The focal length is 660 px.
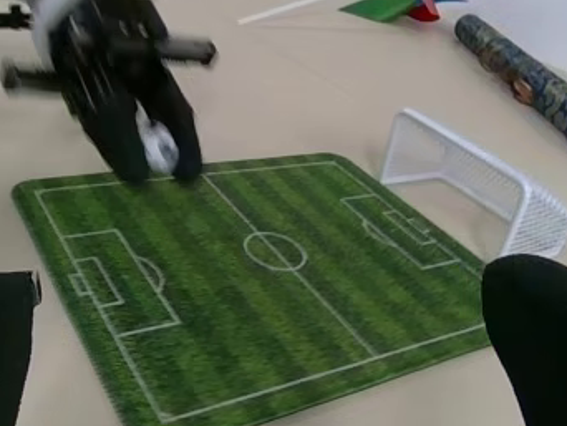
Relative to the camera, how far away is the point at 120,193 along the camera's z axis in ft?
1.243

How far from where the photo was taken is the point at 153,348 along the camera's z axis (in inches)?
10.70

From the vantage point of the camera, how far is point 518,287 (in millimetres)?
94

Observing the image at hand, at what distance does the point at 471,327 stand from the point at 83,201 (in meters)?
0.218

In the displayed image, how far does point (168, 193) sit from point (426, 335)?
170 millimetres

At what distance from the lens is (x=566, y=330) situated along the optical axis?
0.269 ft

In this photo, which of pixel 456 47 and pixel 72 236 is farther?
pixel 456 47

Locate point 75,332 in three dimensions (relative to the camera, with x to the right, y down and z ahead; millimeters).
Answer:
(-89, 51, 272)

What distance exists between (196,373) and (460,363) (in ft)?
0.414

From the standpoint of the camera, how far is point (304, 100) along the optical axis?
587 millimetres

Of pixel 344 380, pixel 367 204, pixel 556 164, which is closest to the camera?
pixel 344 380

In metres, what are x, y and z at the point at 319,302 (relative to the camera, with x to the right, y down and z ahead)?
(0.017, 0.044, 0.326)

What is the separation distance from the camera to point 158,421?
0.238 meters

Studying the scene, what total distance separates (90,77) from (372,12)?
0.712 m

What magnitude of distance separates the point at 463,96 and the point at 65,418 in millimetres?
567

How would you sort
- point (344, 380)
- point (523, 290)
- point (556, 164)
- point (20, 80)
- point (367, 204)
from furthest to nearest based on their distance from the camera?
point (556, 164) → point (367, 204) → point (20, 80) → point (344, 380) → point (523, 290)

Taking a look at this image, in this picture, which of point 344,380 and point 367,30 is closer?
point 344,380

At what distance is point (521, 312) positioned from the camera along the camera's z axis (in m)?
0.094

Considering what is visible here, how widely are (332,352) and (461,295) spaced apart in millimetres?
100

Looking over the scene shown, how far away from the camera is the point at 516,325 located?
0.095m

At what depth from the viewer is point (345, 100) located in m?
0.610

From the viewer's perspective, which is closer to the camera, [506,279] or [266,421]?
[506,279]

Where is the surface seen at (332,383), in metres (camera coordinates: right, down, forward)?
(0.020, 0.072, 0.277)
